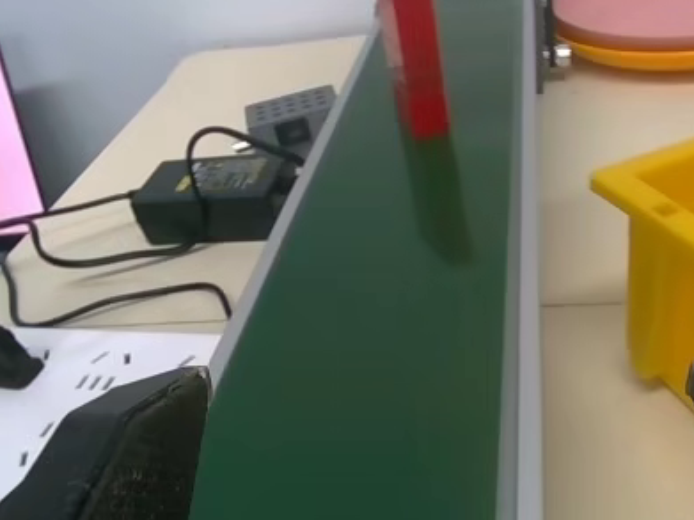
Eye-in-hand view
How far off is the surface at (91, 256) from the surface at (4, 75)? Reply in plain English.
Just about 15.3 in.
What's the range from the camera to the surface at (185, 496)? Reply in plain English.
Somewhere near 3.4 in.
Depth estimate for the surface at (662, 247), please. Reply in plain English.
Looks like 8.6 in.
